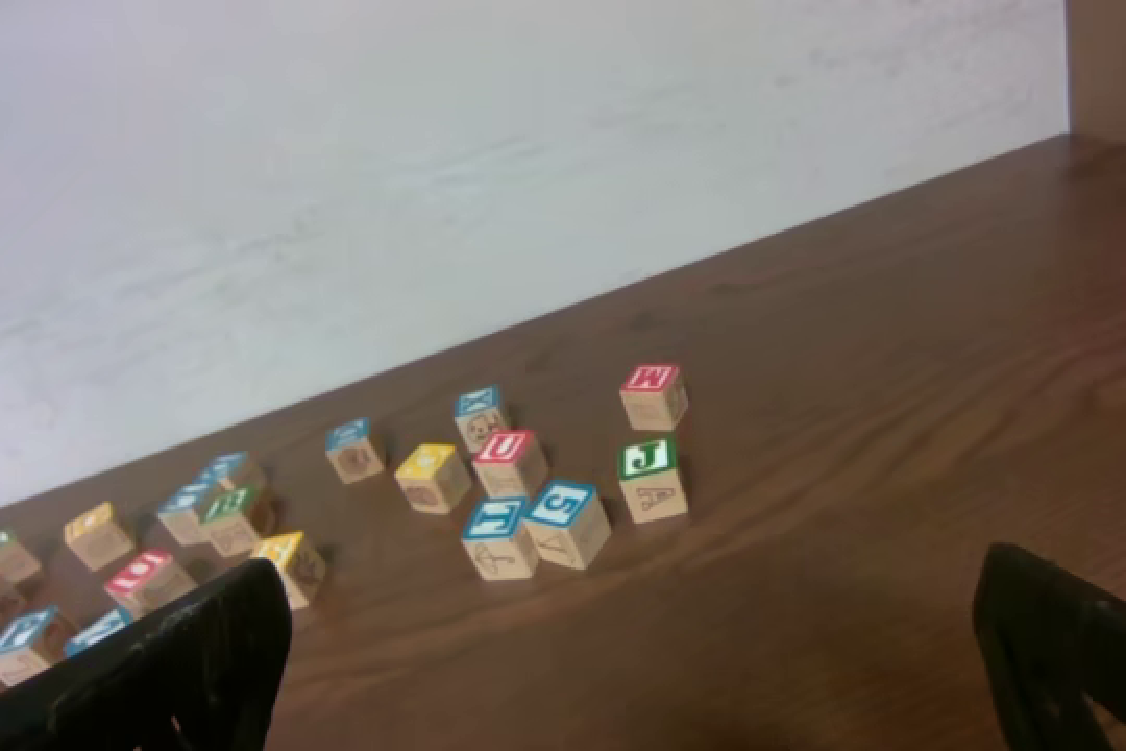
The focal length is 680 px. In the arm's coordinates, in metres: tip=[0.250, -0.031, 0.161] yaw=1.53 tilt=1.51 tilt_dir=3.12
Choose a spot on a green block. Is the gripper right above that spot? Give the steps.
Green block: pixel (647, 459)
Going straight down, the gripper lands: below the image
Gap right in the image ≈ -0.026 m
Gap up in the image ≈ 0.222 m
Image right, in the arm's axes = (cos(yaw), sin(yaw)) = (cos(1.53), sin(1.53)) = (0.041, 0.999)
Image up, in the arm's axes = (-sin(yaw), cos(yaw)) = (-0.999, 0.041)
Move = gap right · image right + gap up · image up = -0.026 · (0.041, 0.999) + 0.222 · (-0.999, 0.041) = (-0.223, -0.017) m
Target = tip + move = (0.250, -0.031) + (-0.223, -0.017) = (0.027, -0.048) m
Length of the move = √((-0.223)² + (-0.017)²) = 0.224 m
Lined up (within 0.02 m)? 0.224 ≥ 0.02, so no
